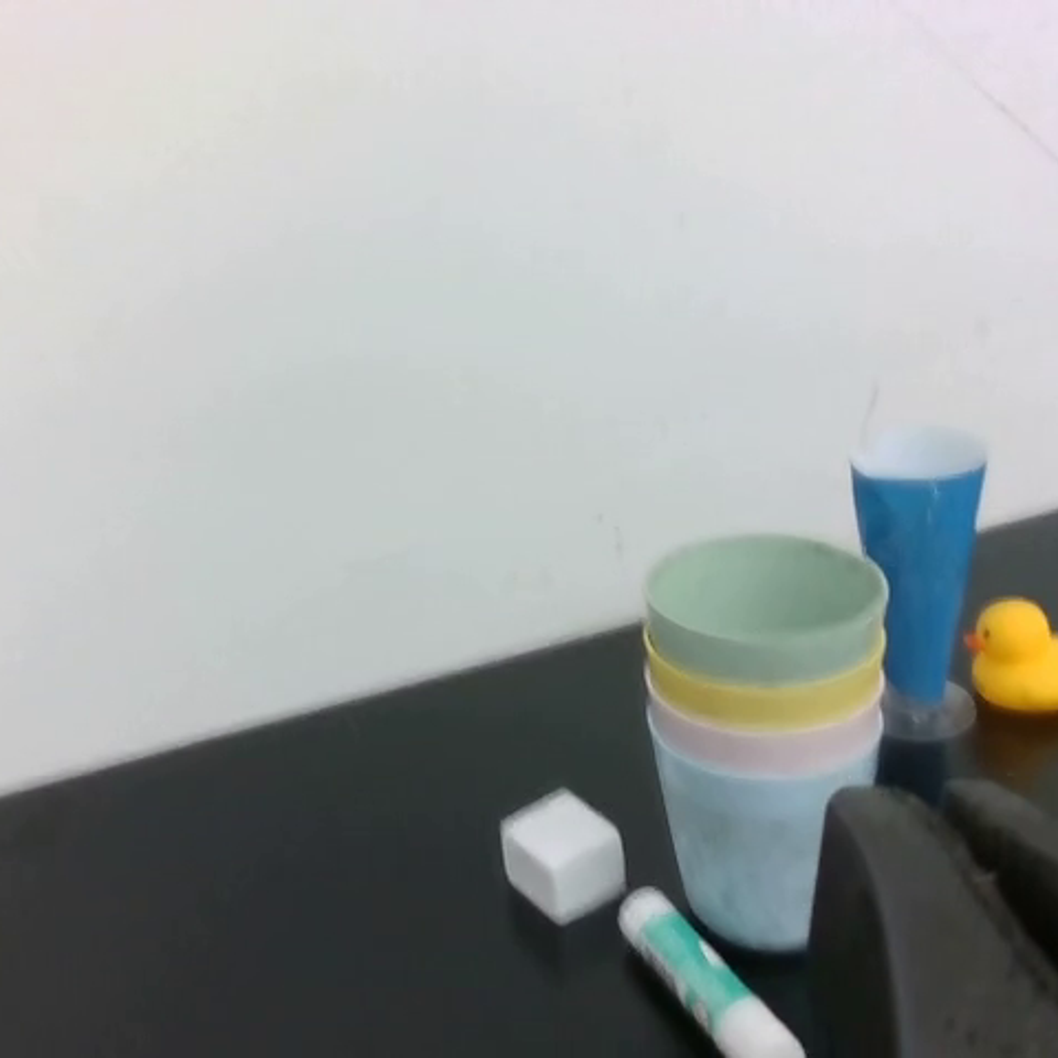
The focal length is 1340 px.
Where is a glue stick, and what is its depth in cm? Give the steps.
Pixel: (708, 973)
Endpoints: (683, 1007), (729, 965)
Size in pixels = √((729 - 683)² + (1007 - 965)²) = 62 px
True size ≈ 2.1 cm
Distance from the camera = focal length · true size / size in pixels = 1340 · 2.1 / 62 = 45.4 cm
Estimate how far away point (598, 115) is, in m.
0.64
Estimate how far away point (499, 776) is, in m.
0.61
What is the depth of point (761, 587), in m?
0.49
